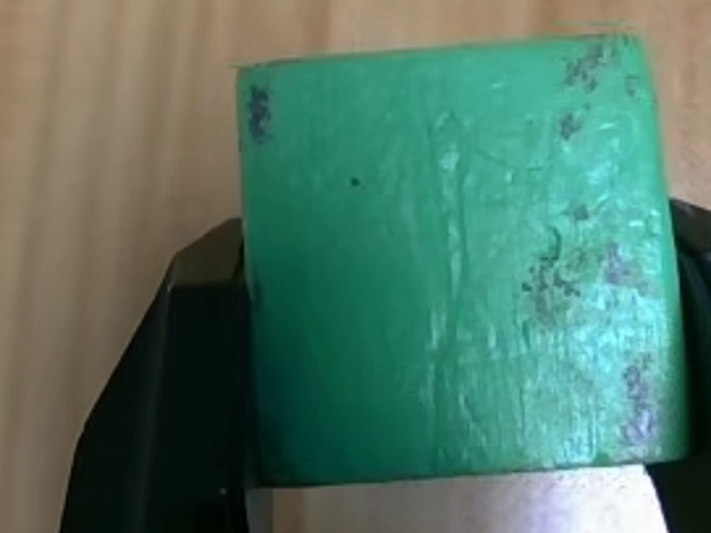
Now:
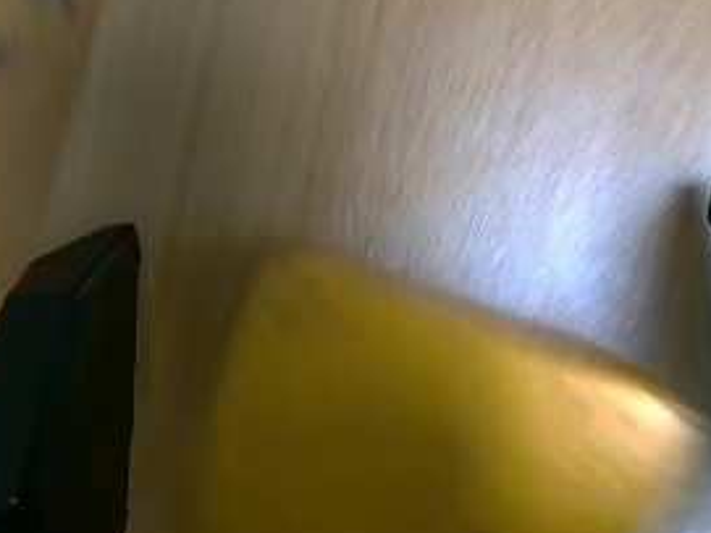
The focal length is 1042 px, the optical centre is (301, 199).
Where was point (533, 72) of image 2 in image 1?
out of view
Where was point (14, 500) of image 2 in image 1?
on the gripper
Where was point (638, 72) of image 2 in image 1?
out of view
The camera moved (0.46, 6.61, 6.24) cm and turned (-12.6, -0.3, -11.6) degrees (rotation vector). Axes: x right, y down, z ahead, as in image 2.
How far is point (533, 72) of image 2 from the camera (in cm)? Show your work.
Match in image 1: out of view, so can't triangulate
Depth ≈ 13.1 cm
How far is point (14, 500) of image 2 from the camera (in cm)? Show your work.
Match in image 1: it moves with the camera, so can't triangulate
Depth ≈ 7.7 cm
